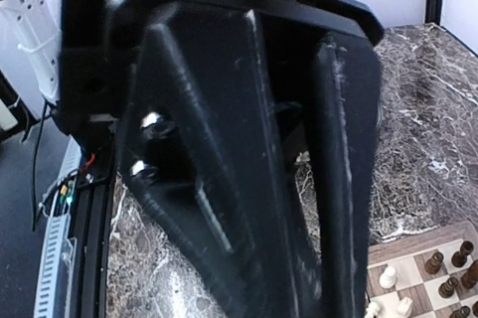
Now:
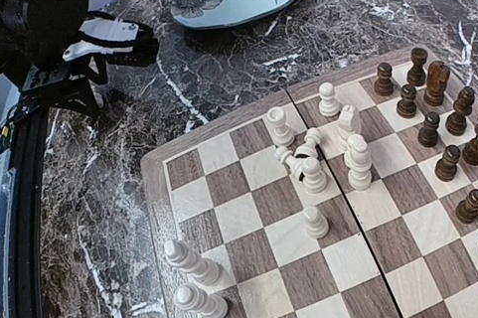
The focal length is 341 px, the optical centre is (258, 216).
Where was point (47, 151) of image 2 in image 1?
[113, 234]
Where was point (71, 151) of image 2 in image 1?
[140, 244]
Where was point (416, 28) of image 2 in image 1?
[466, 192]
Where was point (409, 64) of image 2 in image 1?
[456, 245]
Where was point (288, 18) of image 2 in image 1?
hidden
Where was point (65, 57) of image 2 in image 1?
hidden
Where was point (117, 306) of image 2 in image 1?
out of view
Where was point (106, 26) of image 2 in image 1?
hidden
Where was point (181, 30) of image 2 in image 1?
hidden
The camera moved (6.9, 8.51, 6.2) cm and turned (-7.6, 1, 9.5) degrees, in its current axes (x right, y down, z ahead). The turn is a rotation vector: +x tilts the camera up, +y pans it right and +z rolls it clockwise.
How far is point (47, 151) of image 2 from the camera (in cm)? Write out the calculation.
Match in image 1: (113, 234)
Lens distortion: too large to triangulate
Depth ≈ 38.5 cm
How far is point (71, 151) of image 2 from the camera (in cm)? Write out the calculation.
Match in image 1: (140, 244)
Lens distortion: too large to triangulate
Depth ≈ 36.7 cm
